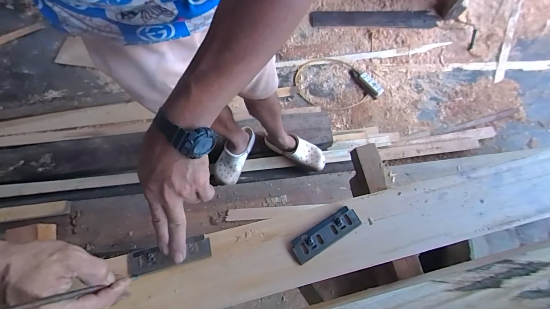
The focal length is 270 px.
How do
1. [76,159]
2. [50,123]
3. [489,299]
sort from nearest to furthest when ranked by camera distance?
[489,299] → [76,159] → [50,123]

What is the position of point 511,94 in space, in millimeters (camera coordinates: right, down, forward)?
(1287, -326, 1458)

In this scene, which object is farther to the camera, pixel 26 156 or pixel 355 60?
pixel 355 60

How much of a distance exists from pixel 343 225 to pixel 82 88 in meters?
1.56

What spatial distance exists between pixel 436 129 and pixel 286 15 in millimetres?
1354

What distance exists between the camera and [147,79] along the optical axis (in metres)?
0.49

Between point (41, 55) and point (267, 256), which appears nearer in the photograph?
point (267, 256)

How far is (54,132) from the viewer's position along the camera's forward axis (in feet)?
4.41

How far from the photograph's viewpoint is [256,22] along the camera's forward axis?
0.902 feet

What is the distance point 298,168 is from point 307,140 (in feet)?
0.47

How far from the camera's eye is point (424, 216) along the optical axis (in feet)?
1.32

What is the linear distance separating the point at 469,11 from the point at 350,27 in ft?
2.69

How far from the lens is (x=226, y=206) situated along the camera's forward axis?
106.2 cm

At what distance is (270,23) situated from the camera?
27.8 cm

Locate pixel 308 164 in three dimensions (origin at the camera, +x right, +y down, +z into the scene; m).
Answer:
(0.144, 0.045, 1.158)

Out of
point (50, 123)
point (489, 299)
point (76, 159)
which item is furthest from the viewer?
point (50, 123)

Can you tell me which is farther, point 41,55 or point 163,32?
point 41,55

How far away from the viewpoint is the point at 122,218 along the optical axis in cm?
103.3

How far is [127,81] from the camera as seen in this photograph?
1.613ft

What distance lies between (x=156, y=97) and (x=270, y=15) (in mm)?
355

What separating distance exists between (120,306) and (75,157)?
110.5cm

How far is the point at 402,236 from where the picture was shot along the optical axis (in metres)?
0.39

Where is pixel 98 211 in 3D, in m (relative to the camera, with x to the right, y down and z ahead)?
(-0.689, 0.224, 1.046)
